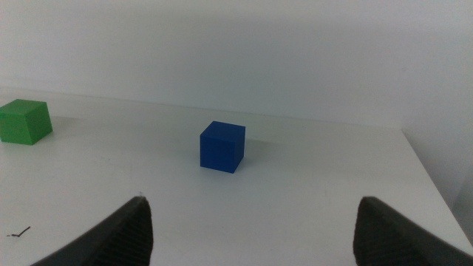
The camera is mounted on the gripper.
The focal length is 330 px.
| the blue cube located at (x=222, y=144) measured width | 0.064 m |
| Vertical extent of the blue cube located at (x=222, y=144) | 0.051 m |
